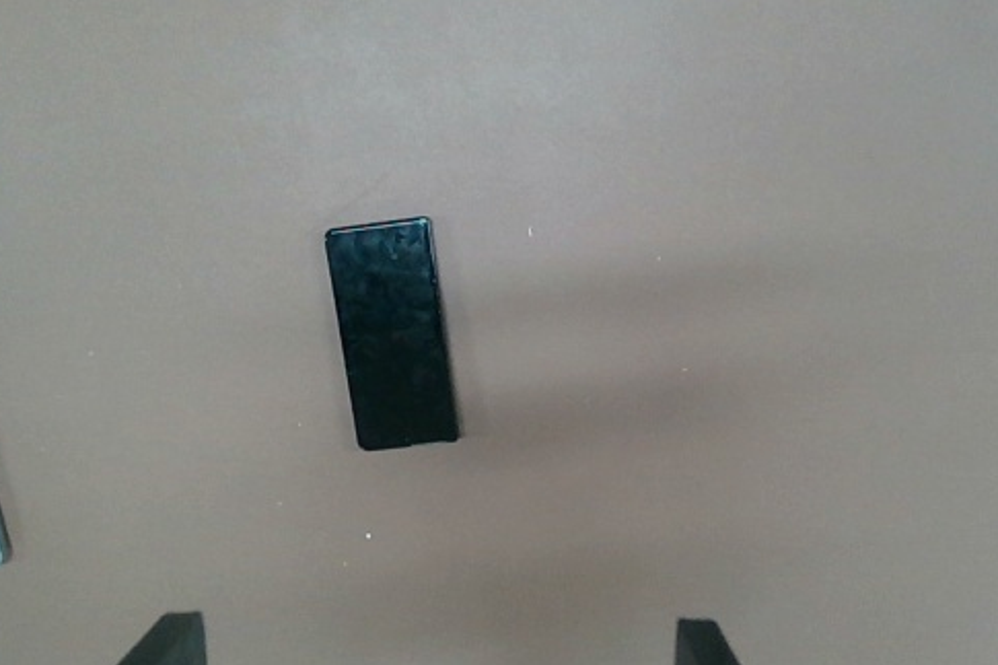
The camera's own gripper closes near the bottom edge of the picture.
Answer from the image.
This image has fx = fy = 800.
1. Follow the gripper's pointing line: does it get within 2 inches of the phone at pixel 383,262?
No.
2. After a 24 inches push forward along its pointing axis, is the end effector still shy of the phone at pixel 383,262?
No.
